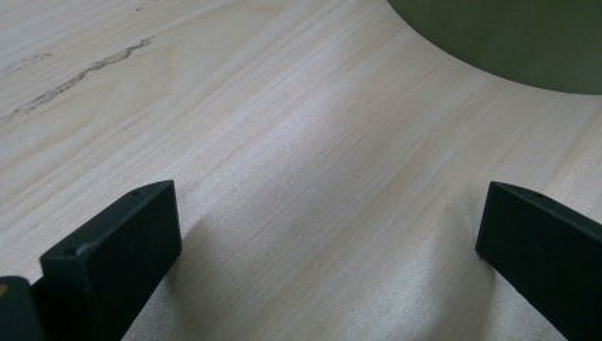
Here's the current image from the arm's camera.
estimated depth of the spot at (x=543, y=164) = 4.3 in
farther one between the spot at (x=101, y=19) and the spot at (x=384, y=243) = The spot at (x=101, y=19)
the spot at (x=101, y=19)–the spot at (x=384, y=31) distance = 5.2 in
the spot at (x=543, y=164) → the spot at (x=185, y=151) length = 5.1 in
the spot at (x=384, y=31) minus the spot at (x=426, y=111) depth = 0.8 in
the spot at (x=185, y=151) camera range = 4.4 in
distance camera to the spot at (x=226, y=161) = 4.4 in
